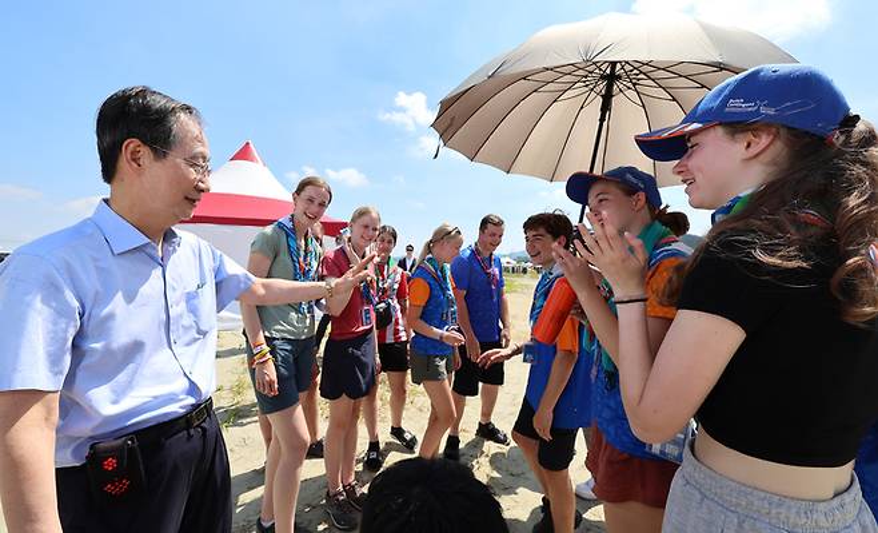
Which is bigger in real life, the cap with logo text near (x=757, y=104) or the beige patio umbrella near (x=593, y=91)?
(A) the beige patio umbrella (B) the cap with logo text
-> (A) the beige patio umbrella
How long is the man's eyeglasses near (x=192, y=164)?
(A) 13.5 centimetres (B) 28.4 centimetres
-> (A) 13.5 centimetres
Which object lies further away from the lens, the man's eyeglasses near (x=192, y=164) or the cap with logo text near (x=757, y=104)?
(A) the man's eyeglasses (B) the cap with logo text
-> (A) the man's eyeglasses
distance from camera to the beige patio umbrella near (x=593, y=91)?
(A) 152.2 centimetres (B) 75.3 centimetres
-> (A) 152.2 centimetres
